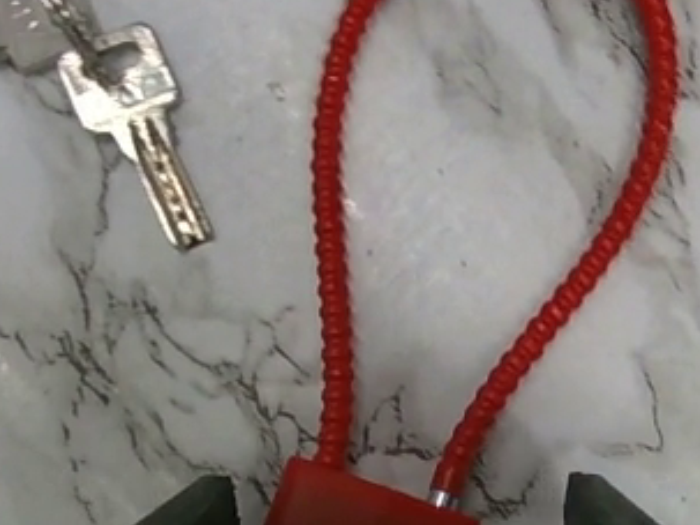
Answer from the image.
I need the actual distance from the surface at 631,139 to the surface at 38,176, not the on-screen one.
About 10.8 centimeters
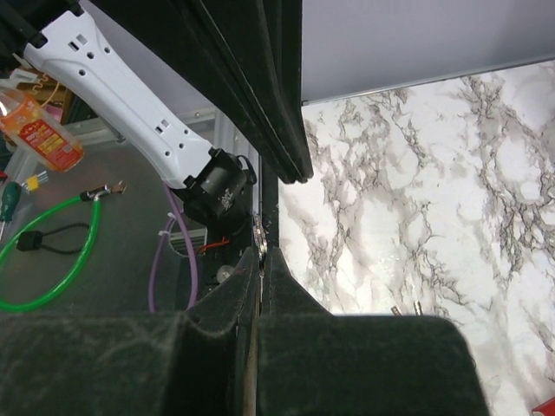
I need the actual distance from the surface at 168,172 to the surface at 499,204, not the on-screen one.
About 43.4 centimeters
